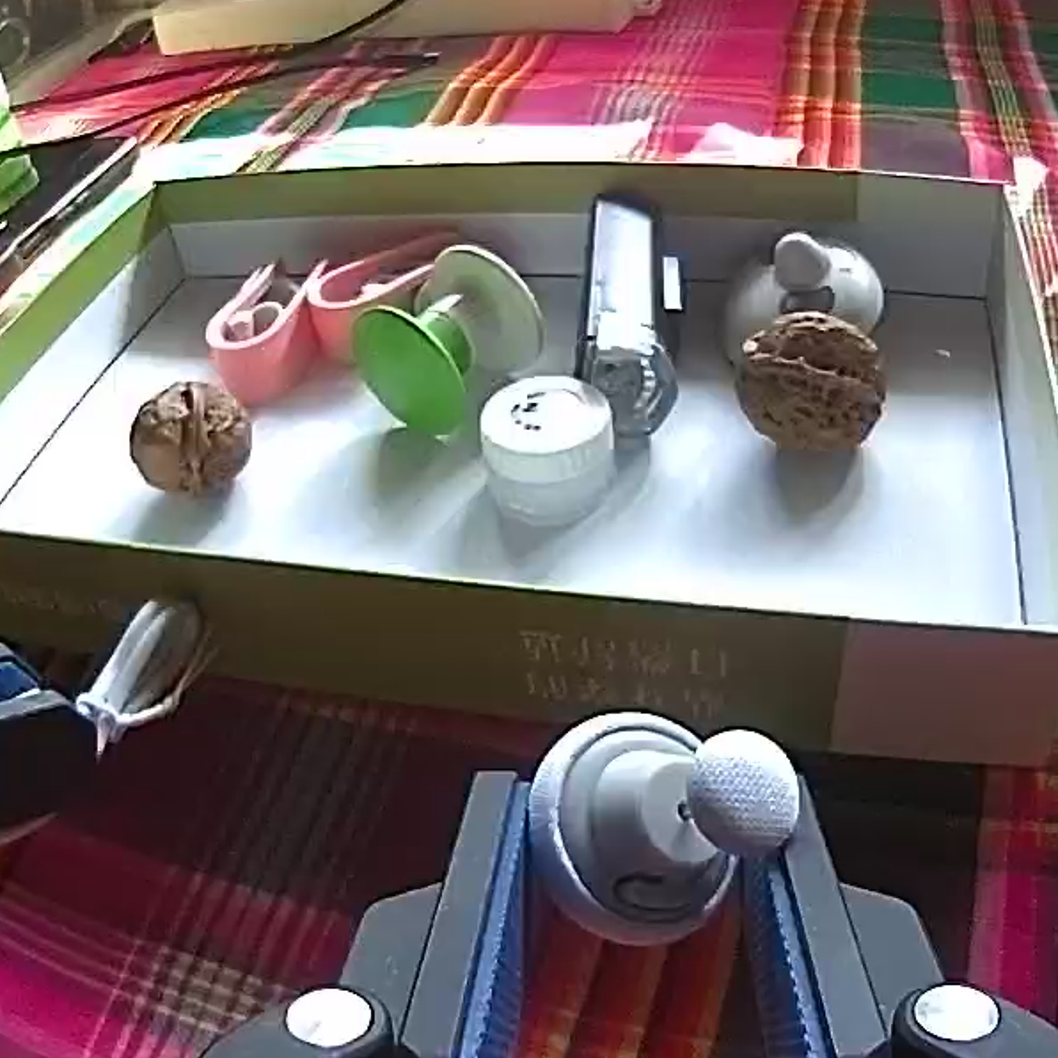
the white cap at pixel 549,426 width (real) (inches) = 1
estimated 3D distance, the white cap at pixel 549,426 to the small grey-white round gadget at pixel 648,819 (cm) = 12
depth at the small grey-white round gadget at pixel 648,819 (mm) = 109
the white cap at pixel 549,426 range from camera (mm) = 217
